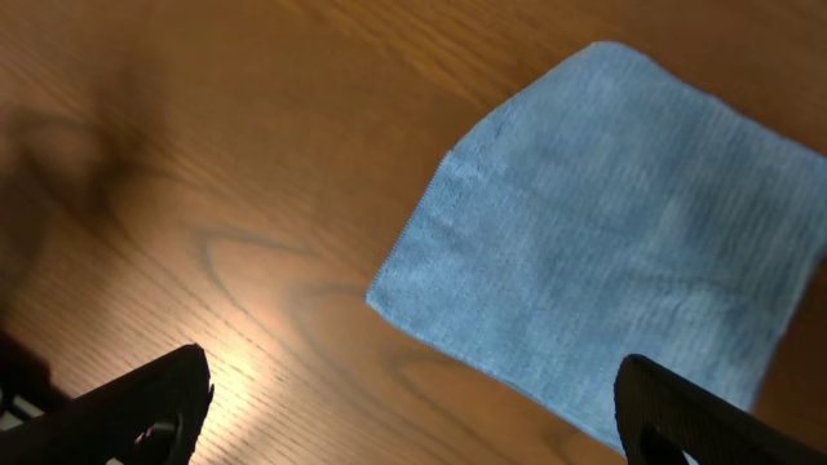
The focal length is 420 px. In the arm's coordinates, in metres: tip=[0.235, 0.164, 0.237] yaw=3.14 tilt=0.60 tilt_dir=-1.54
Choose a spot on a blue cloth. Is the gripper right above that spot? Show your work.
Blue cloth: pixel (613, 238)
Going straight down, the gripper lands at: (417, 327)
Gap right in the image ≈ 0.162 m
Gap up in the image ≈ 0.072 m
Image right, in the arm's axes = (cos(yaw), sin(yaw)) = (cos(3.14), sin(3.14)) = (-1.000, 0.002)
Image up, in the arm's axes = (-sin(yaw), cos(yaw)) = (-0.002, -1.000)
Move = gap right × image right + gap up × image up = 0.162 × (-1.000, 0.002) + 0.072 × (-0.002, -1.000) = (-0.162, -0.072) m
New position = tip + move = (0.235, 0.164) + (-0.162, -0.072) = (0.073, 0.092) m
Distance to move = √((-0.162)² + (-0.072)²) = 0.177 m
Lined up (within 0.02 m)? 0.177 ≥ 0.02, so no
